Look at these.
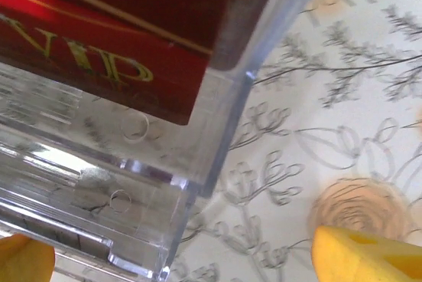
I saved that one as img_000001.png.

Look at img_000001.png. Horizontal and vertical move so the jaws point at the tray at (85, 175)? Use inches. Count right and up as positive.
[-1.5, 0.2]
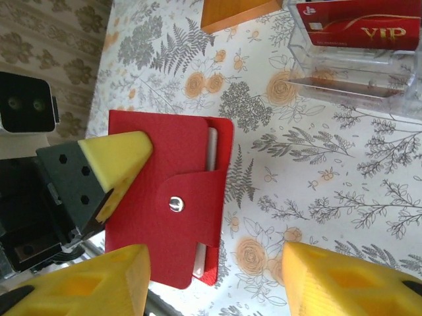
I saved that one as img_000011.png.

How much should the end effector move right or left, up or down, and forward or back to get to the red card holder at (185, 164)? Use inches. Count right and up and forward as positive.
[-0.7, 0.1, 2.7]
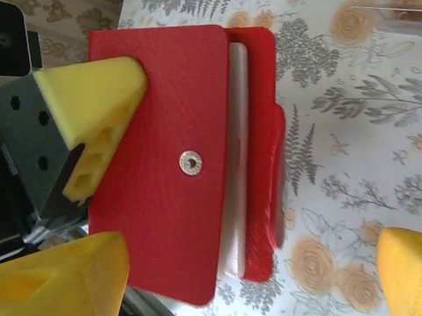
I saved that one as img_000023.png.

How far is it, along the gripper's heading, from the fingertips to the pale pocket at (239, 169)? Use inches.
1.6
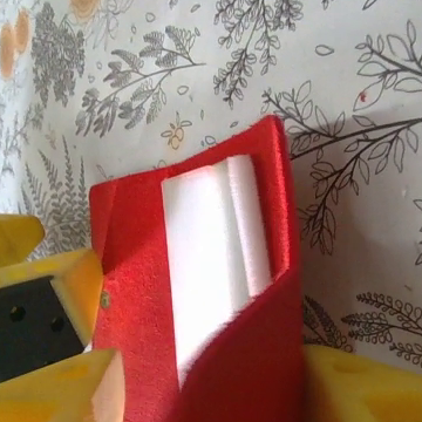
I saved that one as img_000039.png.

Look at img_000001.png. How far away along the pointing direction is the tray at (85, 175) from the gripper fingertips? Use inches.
1.2
